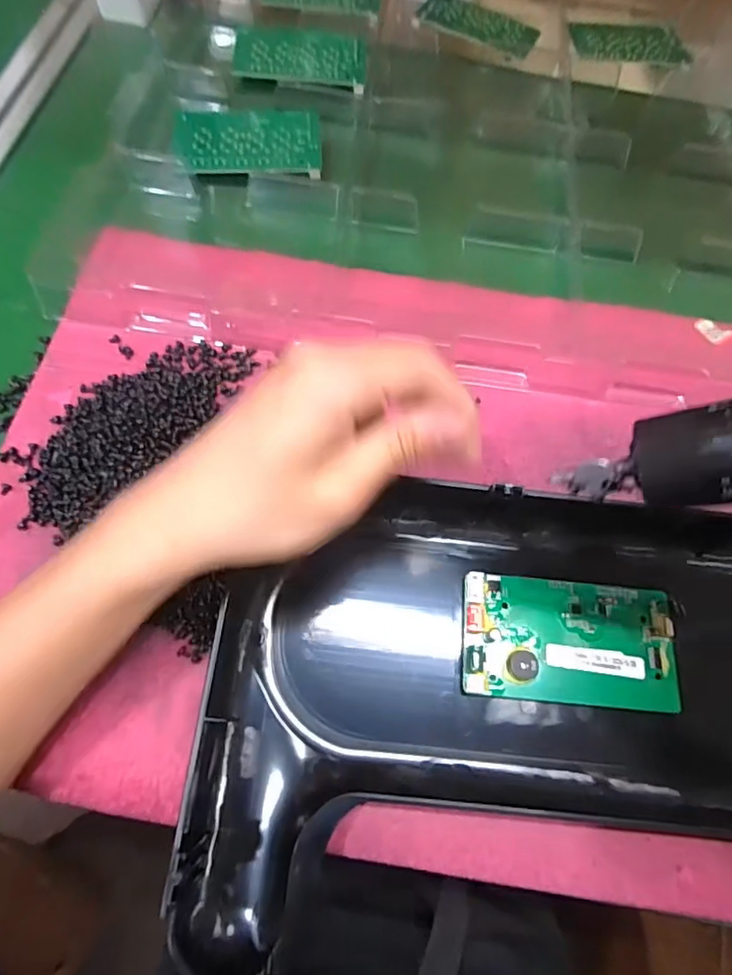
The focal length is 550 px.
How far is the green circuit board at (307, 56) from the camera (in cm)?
44.4
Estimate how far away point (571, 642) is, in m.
0.273
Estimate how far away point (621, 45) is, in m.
0.487
